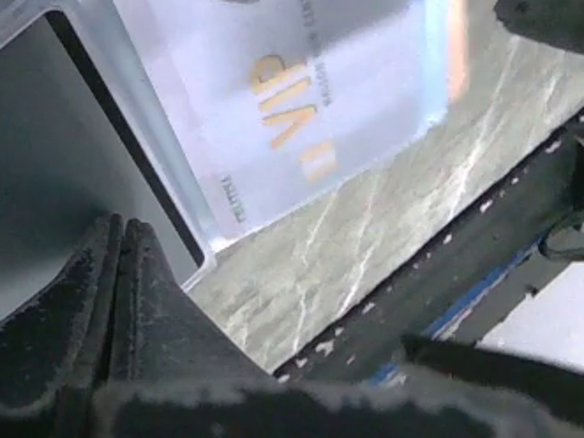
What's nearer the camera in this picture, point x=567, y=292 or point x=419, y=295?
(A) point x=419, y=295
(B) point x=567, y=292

A

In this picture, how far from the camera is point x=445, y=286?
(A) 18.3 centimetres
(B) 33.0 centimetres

B

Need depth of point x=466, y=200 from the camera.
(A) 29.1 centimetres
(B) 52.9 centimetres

A

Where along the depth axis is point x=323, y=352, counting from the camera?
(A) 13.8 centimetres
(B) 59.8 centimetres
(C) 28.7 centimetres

C

